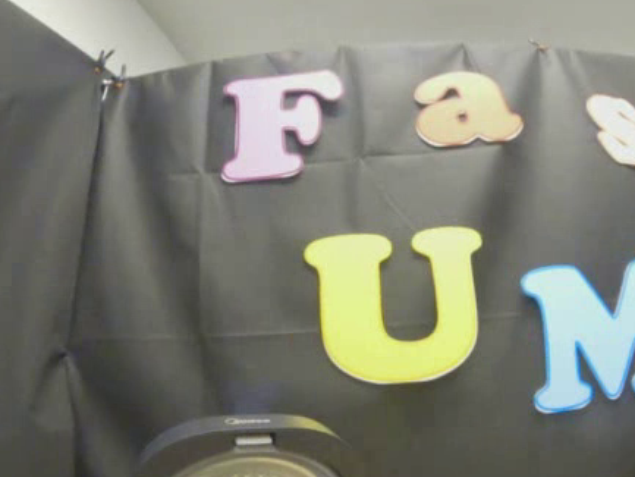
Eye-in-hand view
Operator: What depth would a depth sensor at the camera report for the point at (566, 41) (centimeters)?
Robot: 244.0cm.
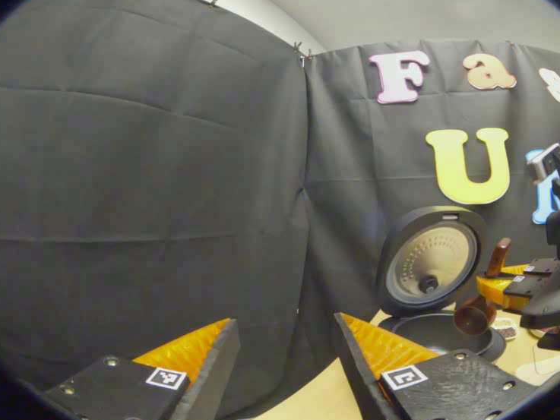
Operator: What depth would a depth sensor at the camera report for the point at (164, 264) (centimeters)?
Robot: 63.9cm.
